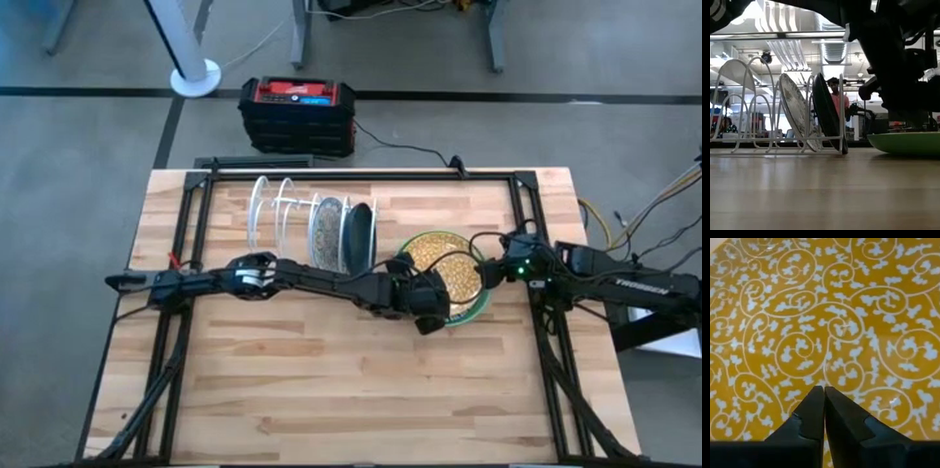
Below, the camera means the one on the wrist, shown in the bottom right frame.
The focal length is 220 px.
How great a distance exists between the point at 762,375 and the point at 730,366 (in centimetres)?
2.7

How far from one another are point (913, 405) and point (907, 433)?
0.02 metres

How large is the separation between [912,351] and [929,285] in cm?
4.5

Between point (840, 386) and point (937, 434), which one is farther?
point (840, 386)

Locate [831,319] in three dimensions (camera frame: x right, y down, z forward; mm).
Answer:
(4, -23, 153)

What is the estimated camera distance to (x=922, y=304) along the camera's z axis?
0.14m

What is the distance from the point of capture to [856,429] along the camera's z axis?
2.55 inches

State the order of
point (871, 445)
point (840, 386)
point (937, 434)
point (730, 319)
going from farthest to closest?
point (730, 319)
point (840, 386)
point (937, 434)
point (871, 445)

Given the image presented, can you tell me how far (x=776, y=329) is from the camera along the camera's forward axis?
0.16 metres

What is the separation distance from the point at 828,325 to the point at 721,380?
85 mm

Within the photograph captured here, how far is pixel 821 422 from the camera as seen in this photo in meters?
0.07

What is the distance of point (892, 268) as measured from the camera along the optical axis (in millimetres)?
157

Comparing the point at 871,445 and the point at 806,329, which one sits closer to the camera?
the point at 871,445

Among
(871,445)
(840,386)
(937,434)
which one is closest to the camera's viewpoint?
(871,445)

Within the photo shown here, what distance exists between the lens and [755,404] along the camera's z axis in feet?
0.46

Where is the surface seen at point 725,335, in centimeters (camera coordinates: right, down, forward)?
(-7.7, -1.3, 16.2)

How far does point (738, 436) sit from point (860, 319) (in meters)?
0.11

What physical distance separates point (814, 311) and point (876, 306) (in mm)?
42

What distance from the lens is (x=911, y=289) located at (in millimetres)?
150

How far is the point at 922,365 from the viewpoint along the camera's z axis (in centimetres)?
13.2

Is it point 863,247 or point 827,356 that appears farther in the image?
point 863,247

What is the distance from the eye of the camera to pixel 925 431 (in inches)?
4.65

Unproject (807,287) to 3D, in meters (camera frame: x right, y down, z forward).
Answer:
(-0.014, -0.049, 0.165)
